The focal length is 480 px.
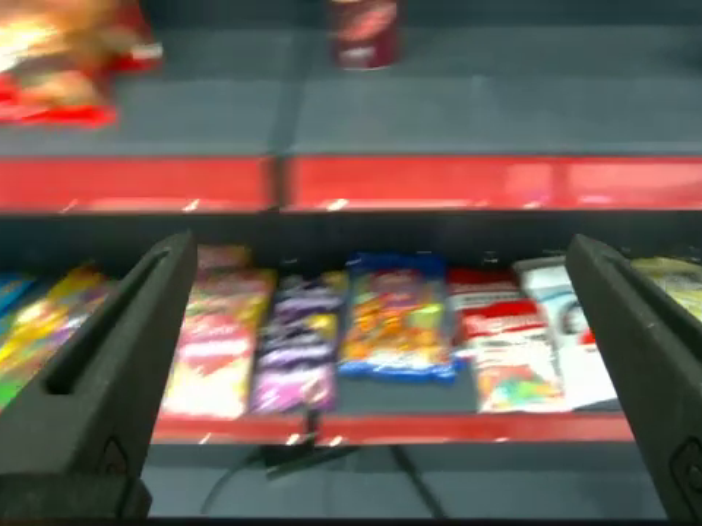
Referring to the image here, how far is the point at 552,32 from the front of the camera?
56.6cm

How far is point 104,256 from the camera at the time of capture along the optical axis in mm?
869

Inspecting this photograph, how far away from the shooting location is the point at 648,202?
37.7 centimetres

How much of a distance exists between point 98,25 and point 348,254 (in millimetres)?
493

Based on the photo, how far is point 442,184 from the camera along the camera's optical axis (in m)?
0.372

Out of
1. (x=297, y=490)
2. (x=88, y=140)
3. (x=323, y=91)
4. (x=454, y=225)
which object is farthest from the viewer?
(x=297, y=490)

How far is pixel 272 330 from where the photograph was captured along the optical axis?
73.7 centimetres

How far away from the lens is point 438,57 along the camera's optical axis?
516 mm

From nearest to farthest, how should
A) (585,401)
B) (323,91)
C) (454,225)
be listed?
1. (323,91)
2. (585,401)
3. (454,225)

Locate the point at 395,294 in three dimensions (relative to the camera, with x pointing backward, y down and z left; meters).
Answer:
(-0.752, 0.051, -0.072)

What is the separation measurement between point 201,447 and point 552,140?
91.7 centimetres

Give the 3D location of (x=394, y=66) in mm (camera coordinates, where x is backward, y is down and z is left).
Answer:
(-500, -202, -46)

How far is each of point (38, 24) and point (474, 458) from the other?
985mm

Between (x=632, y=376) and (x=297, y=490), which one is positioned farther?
(x=297, y=490)

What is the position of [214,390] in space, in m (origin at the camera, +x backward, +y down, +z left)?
(-0.664, 0.179, 0.188)

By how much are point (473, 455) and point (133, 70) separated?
0.910 m

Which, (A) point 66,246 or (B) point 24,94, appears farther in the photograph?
(A) point 66,246

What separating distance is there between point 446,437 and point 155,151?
0.517 metres

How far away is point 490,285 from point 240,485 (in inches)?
24.86

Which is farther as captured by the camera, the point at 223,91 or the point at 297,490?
the point at 297,490

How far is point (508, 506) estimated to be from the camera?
932 millimetres

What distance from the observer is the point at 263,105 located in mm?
438

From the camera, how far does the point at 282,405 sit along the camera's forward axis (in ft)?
2.126
